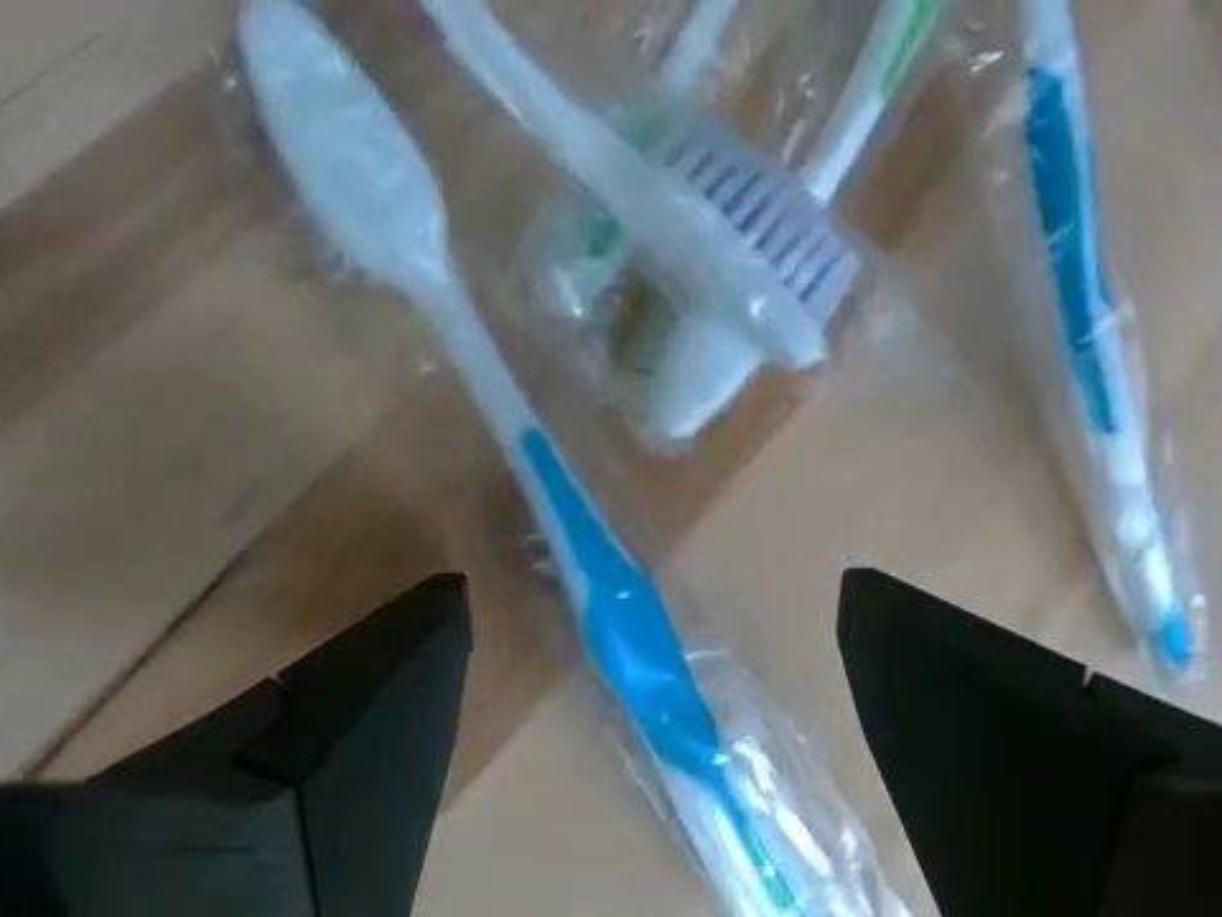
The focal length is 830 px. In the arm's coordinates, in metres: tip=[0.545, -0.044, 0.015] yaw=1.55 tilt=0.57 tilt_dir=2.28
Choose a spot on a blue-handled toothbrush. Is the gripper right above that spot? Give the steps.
Blue-handled toothbrush: pixel (612, 599)
Going straight down, the gripper lands at: (670, 598)
Offset right in the picture ≈ -0.009 m
Offset up in the picture ≈ 0.001 m
Picture right, in the arm's axes = (cos(yaw), sin(yaw)) = (cos(1.55), sin(1.55)) = (0.021, 1.000)
Picture up, in the arm's axes = (-sin(yaw), cos(yaw)) = (-1.000, 0.021)
Move = offset right × picture right + offset up × picture up = -0.009 × (0.021, 1.000) + 0.001 × (-1.000, 0.021) = (-0.001, -0.009) m
New position = tip + move = (0.545, -0.044) + (-0.001, -0.009) = (0.544, -0.053) m
Length of the move = √((-0.001)² + (-0.009)²) = 0.009 m
Lined up (within 0.02 m)? 0.009 < 0.02, so yes
